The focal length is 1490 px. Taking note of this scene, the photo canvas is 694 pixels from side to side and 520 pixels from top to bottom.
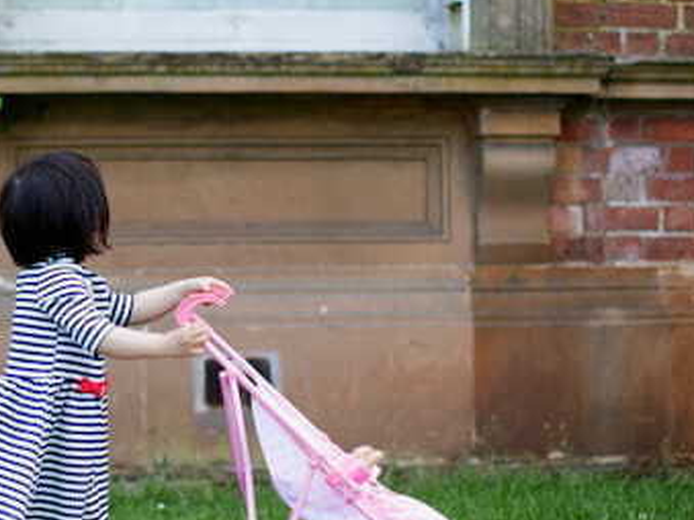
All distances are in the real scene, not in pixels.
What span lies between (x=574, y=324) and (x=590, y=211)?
519 millimetres

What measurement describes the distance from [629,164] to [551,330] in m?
0.83

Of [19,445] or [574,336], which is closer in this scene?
[19,445]

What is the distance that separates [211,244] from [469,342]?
3.93ft

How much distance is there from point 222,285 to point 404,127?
2.80 m

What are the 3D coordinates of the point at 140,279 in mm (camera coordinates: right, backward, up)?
(-878, -6291, -82)

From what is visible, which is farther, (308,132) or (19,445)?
(308,132)

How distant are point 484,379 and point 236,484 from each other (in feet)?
3.87

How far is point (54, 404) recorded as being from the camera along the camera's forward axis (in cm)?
382

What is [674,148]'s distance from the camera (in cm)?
679

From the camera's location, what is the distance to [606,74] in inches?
258

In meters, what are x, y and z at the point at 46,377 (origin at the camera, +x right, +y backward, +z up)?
(-0.78, -3.82, -0.31)

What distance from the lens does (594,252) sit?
6707mm

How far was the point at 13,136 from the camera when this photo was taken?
6.24 meters

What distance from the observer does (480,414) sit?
652 cm

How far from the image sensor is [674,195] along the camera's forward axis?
6.78 metres

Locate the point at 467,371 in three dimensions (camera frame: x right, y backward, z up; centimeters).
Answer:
(52, -650, -48)

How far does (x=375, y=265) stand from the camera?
647 cm

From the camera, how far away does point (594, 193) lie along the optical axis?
6.72 metres

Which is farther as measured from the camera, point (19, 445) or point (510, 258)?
point (510, 258)

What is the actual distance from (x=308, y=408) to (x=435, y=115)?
1.38 metres
